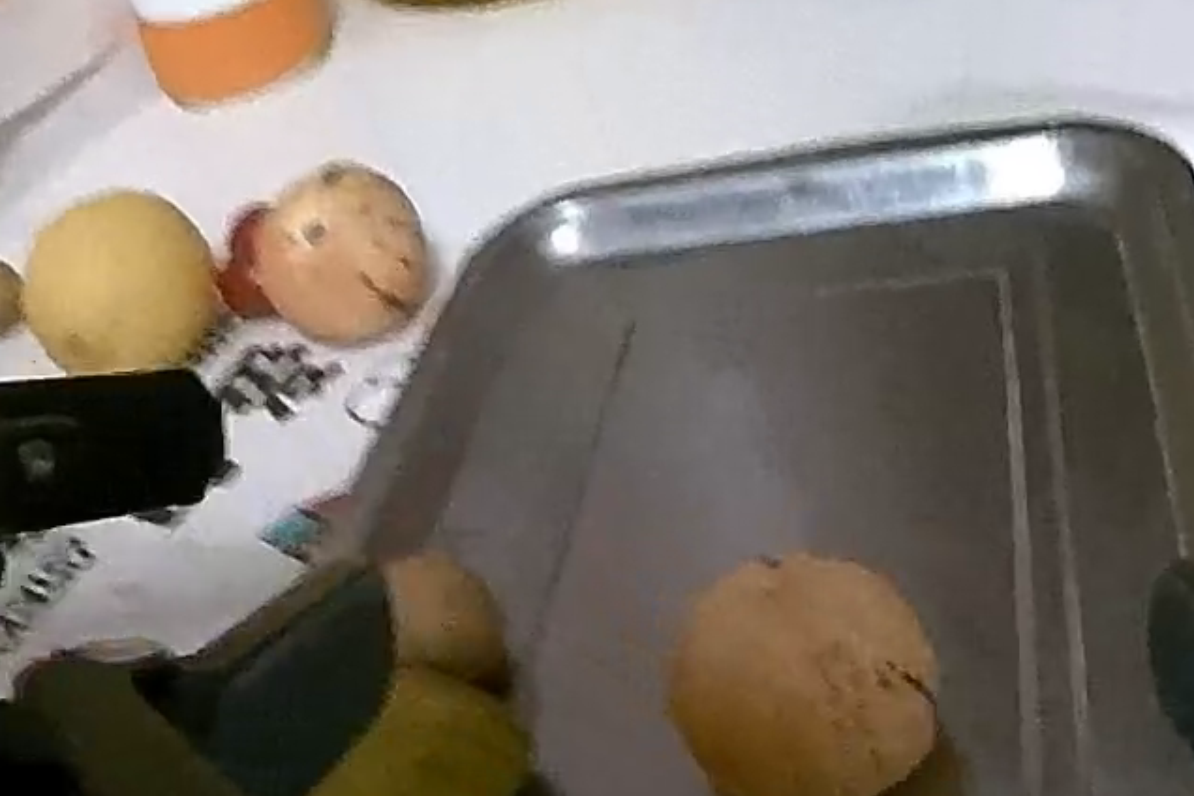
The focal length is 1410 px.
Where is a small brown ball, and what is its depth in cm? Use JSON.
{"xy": [443, 616], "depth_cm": 26.8}
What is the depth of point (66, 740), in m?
0.076
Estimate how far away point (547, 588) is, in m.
0.299
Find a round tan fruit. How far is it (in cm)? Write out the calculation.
Pixel: (800, 682)
Endpoints: (667, 687), (935, 687)
Span in the image = 935 − 667 = 268 px
Actual span ≈ 4.6 cm
Depth = focal length × actual span / span in the image = 1410 × 4.6 / 268 = 24.2 cm
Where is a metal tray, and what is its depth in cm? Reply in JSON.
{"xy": [1106, 303], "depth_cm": 34.5}
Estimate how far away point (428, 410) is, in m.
0.345
